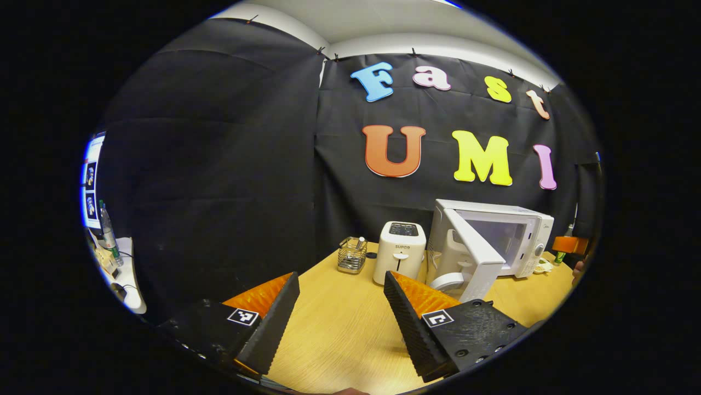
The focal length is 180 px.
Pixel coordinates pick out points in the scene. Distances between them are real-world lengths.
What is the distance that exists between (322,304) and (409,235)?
0.302 meters

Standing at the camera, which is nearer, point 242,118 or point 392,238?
point 392,238

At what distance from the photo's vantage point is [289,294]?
0.106 meters

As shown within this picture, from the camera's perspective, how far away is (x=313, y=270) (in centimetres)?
49.3

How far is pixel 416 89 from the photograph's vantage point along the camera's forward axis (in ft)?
2.510

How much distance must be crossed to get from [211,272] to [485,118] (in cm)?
160.0

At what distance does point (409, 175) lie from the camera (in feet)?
2.658

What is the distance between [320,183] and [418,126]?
630 millimetres

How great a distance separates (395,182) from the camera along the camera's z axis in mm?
832

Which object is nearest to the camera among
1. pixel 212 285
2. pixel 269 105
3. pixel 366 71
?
pixel 212 285

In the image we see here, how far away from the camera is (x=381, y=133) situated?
0.841 meters

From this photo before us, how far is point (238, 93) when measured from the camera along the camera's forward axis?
0.522 metres

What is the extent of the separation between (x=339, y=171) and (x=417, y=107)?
59.4 centimetres

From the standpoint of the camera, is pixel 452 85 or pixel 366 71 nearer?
pixel 452 85

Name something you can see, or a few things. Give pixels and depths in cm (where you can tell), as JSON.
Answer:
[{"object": "microwave oven", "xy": [506, 242]}, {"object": "small wire basket", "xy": [352, 257]}, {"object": "white toaster", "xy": [401, 250], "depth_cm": 40.1}, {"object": "wooden worktop", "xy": [339, 329], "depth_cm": 25.8}]

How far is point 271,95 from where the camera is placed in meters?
0.653

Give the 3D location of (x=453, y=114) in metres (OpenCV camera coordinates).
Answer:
(0.561, -0.523, 0.718)

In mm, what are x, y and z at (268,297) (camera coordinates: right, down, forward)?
(-52, 71, 88)
